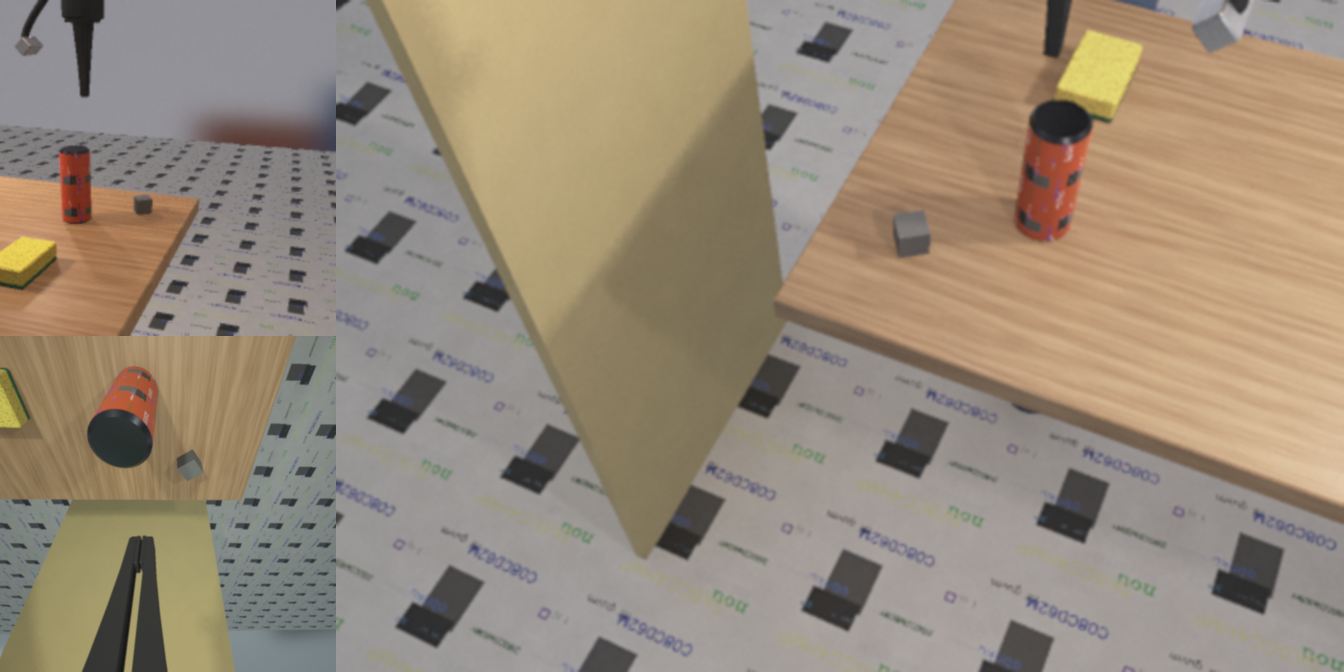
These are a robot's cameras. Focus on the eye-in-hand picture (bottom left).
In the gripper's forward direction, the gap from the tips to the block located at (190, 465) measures 7.5 inches.
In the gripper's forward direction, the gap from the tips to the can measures 3.4 inches.
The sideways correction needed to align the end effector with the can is 0.7 inches to the left.
